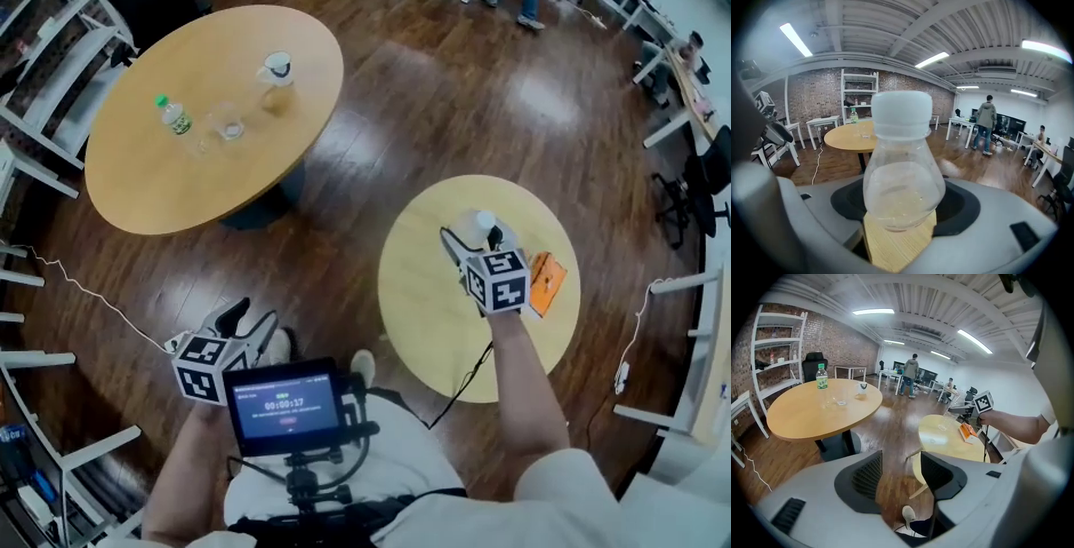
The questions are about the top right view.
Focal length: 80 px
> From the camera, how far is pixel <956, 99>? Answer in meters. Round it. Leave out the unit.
4.9
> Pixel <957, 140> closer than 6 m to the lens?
yes
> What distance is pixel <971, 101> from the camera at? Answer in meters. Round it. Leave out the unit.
4.0
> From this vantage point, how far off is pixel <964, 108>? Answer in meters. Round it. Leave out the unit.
4.5
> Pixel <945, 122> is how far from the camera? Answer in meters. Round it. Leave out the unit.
5.4
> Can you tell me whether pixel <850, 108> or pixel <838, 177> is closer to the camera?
pixel <838, 177>
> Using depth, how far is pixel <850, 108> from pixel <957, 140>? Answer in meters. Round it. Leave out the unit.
3.9
